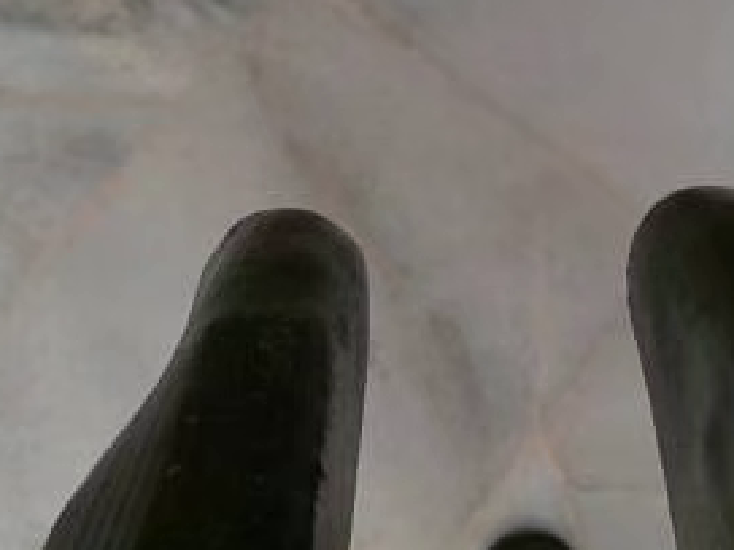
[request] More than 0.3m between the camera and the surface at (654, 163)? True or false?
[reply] True.
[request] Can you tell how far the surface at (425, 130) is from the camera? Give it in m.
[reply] 0.69m.
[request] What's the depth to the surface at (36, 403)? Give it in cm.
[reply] 69cm.
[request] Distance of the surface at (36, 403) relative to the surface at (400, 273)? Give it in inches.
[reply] 9in.
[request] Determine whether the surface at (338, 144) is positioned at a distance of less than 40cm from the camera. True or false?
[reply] False.
